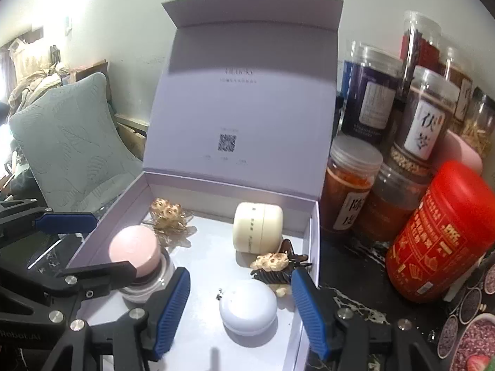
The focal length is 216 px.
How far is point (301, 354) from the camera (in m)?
0.125
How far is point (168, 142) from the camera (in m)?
0.244
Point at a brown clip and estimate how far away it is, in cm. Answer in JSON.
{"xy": [278, 263], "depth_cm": 17.5}
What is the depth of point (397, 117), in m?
0.182
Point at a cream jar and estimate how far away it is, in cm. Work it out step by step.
Location: (258, 226)
Endpoints: (255, 255), (259, 203)
Size in the image = √((259 − 255)² + (255 − 203)²) = 52 px
True size ≈ 5.2 cm
Depth = focal length × true size / size in the image = 216 × 5.2 / 52 = 21.6 cm
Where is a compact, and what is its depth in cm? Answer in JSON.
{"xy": [248, 307], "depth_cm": 16.3}
